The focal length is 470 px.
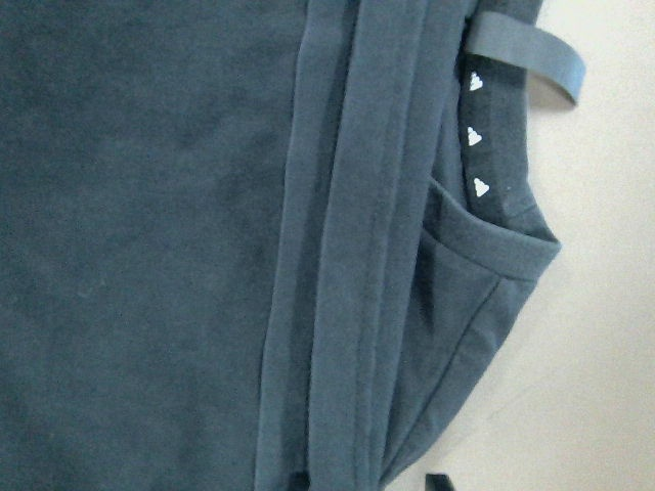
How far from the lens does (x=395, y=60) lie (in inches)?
6.34

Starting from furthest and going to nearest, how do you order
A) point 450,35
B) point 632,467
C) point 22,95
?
1. point 632,467
2. point 450,35
3. point 22,95

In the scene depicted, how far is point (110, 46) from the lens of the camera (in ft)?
0.487

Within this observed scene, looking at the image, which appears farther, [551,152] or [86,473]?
[551,152]

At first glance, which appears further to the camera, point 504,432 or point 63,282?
point 504,432

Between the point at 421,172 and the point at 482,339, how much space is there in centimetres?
6.4

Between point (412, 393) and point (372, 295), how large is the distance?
40 mm

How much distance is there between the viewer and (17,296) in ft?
0.479

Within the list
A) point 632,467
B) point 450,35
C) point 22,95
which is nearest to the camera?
point 22,95

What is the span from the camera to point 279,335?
6.35 inches

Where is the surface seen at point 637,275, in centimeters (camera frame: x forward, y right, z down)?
(18.7, 12.2, 1.3)

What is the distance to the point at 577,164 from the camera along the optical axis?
18.2 cm

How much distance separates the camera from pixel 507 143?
0.565 feet

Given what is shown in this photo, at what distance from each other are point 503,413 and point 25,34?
0.207 metres

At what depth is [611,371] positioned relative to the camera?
186mm

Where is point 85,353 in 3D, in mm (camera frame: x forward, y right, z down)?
(150, -77, 35)

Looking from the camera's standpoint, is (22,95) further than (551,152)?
No

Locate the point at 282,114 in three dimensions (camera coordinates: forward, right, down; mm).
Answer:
(159, -15, -44)

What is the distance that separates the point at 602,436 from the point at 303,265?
138mm

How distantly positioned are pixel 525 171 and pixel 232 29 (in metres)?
0.114

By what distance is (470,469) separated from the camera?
179 millimetres

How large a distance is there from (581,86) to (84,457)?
22.0cm

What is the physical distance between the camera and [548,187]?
0.181 metres
